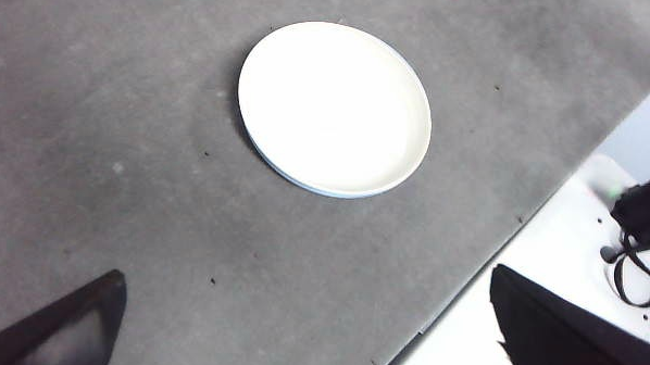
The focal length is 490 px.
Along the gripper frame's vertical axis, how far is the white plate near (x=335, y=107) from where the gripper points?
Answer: You'd move 5.5 centimeters down.
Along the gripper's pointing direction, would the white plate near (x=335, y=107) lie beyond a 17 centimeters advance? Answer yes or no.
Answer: Yes.
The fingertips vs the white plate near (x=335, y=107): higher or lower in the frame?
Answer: In the frame, the fingertips appear lower than the white plate near (x=335, y=107).
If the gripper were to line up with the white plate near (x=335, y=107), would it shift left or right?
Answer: I'm going with right.
